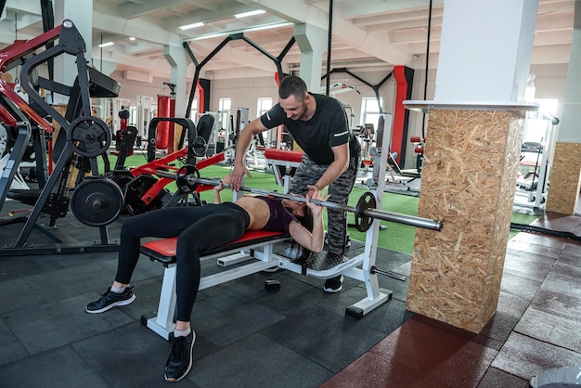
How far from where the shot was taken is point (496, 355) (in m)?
1.85

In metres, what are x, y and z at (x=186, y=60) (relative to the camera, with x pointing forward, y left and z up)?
(10.17, 2.60, 3.32)

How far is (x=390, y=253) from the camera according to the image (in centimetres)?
336

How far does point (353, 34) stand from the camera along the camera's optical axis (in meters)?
8.41

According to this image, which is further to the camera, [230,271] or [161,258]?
[230,271]

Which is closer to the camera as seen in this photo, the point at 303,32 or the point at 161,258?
the point at 161,258

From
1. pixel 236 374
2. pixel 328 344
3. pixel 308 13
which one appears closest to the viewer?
pixel 236 374

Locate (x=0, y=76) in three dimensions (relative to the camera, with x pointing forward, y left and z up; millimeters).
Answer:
(2762, 1965, 795)

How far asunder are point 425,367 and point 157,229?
134 cm

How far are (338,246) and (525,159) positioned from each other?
29.8ft

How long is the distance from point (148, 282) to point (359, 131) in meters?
6.57

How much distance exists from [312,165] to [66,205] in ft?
6.16

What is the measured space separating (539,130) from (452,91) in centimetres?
1026

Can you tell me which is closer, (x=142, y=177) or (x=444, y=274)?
(x=444, y=274)

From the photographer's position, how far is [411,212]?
5.27 metres

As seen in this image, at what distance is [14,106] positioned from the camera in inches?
122

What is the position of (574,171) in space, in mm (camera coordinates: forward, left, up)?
(5645, -3938, 315)

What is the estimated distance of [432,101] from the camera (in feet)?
6.63

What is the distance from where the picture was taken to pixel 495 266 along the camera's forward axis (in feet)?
6.81

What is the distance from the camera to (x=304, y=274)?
2.22 meters

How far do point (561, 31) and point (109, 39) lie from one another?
10704 mm

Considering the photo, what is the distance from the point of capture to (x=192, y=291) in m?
1.64

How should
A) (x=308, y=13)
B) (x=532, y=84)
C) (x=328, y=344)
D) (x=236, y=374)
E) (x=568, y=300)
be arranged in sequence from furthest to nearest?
(x=308, y=13) → (x=532, y=84) → (x=568, y=300) → (x=328, y=344) → (x=236, y=374)
